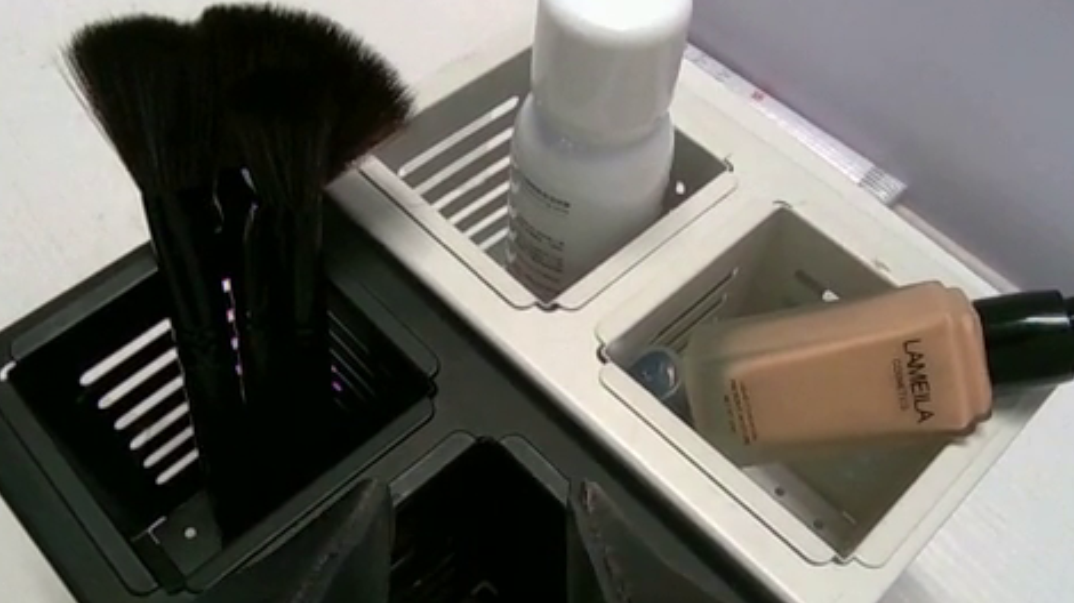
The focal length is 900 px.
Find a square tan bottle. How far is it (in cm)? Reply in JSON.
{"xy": [908, 362], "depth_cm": 20.6}
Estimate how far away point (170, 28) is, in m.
0.208
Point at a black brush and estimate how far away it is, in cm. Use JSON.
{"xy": [140, 69], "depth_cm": 20.1}
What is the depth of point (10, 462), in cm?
20.2
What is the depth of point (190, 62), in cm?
20.5
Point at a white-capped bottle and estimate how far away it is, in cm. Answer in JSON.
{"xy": [592, 145], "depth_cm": 22.3}
